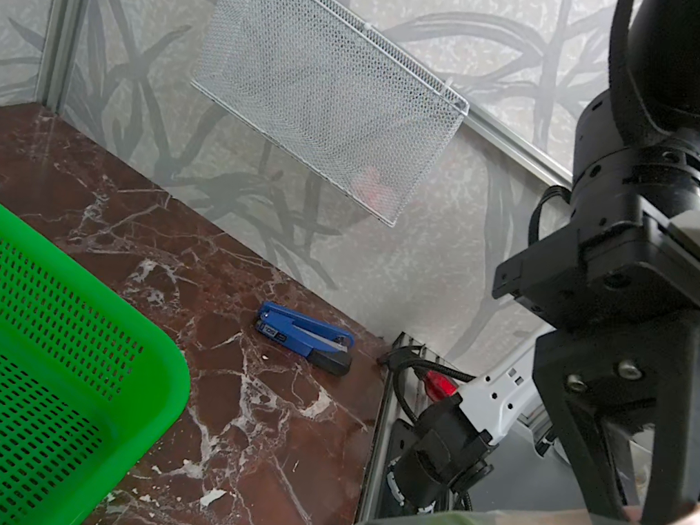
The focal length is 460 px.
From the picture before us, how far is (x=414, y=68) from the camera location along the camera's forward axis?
663 millimetres

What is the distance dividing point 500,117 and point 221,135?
45.4cm

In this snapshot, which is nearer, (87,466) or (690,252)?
(690,252)

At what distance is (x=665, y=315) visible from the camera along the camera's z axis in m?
0.15

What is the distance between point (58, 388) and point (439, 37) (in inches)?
24.62

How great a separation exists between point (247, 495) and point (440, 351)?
1.588 feet

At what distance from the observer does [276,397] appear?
1.917 ft

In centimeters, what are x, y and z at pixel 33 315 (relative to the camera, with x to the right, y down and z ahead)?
(-30.1, 4.8, 44.5)

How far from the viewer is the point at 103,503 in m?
0.39

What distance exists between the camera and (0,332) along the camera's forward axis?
0.45m

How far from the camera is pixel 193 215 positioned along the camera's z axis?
2.565ft

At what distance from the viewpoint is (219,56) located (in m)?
0.68

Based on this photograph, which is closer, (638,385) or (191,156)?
(638,385)

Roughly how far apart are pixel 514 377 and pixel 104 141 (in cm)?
78.3

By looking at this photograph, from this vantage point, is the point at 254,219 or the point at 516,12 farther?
the point at 254,219

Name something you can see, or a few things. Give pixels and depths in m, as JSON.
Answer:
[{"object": "green basket", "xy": [144, 345], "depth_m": 0.428}]

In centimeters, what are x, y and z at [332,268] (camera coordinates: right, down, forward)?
(-3.1, 1.1, 84.5)

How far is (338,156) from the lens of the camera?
689 millimetres
